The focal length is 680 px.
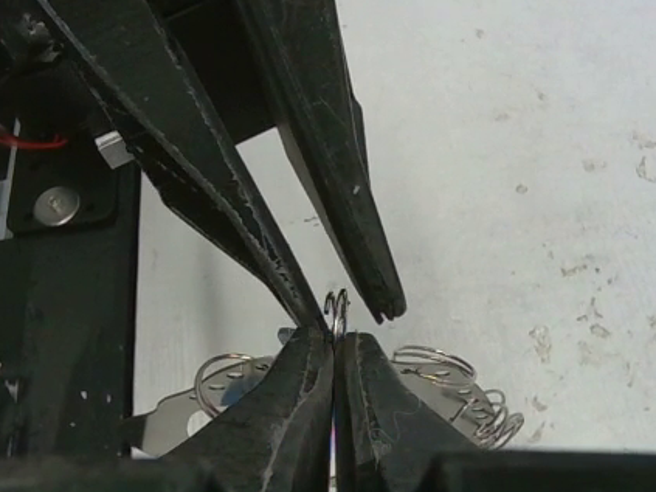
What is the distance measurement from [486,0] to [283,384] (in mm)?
458

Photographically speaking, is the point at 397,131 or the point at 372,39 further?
the point at 372,39

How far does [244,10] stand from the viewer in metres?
0.156

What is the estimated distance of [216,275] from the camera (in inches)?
15.95

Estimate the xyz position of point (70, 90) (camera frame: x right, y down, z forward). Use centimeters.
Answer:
(-16.1, -9.7, 42.7)

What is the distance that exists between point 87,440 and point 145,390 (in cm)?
3.9

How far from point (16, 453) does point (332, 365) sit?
0.297 meters

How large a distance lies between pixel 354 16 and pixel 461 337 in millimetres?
266

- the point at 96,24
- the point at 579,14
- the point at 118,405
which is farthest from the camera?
the point at 579,14

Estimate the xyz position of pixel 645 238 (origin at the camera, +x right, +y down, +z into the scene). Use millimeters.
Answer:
(186, -4, 388)

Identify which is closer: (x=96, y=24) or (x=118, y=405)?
(x=96, y=24)

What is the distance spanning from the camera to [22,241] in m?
0.429

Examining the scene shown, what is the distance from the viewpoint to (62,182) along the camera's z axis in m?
0.441

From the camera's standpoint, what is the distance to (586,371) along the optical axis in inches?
13.84

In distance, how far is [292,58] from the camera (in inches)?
5.88

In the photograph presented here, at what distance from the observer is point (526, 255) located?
1.281 feet

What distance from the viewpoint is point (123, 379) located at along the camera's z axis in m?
0.377

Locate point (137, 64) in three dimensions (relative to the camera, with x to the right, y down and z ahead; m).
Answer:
(-0.040, -0.038, 0.144)

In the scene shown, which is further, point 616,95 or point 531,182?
point 616,95

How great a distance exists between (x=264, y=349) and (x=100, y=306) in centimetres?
10.4

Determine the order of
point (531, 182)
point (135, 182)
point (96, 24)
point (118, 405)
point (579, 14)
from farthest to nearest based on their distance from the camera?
point (579, 14) > point (135, 182) > point (531, 182) > point (118, 405) > point (96, 24)

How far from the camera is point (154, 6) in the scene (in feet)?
0.523

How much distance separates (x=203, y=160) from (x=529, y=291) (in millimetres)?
273
